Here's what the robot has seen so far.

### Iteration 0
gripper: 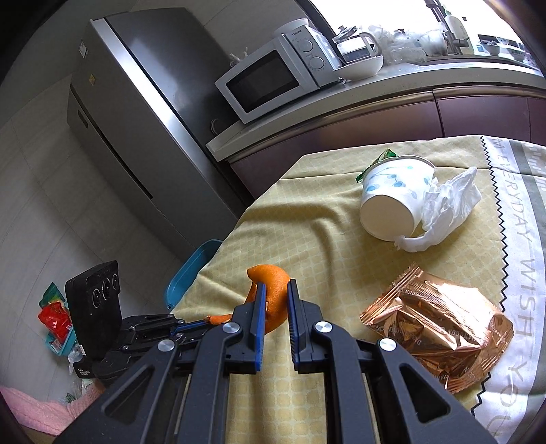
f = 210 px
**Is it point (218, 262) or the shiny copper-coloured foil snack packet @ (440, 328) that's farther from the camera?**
point (218, 262)


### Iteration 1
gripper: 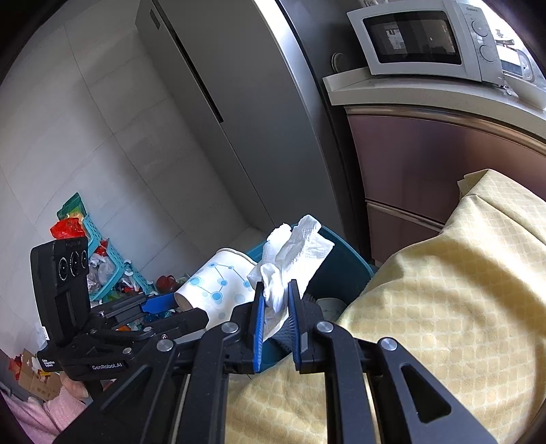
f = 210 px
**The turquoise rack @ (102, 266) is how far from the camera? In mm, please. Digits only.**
833

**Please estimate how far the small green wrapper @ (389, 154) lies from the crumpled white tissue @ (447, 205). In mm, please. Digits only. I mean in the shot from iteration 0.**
101

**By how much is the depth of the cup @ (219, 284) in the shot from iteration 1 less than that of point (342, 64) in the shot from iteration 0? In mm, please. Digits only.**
484

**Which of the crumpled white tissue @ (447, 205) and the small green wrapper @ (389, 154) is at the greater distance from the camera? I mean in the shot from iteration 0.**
small green wrapper

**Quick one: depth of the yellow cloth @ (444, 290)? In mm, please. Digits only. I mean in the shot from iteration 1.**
123

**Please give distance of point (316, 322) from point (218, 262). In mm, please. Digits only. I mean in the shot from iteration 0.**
249

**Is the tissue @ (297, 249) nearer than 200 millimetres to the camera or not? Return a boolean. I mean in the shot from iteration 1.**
true

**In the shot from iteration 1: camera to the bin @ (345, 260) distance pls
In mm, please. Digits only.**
279

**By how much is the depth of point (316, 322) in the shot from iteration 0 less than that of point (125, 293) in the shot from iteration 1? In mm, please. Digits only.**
881

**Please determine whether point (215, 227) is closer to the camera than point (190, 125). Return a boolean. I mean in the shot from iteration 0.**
false

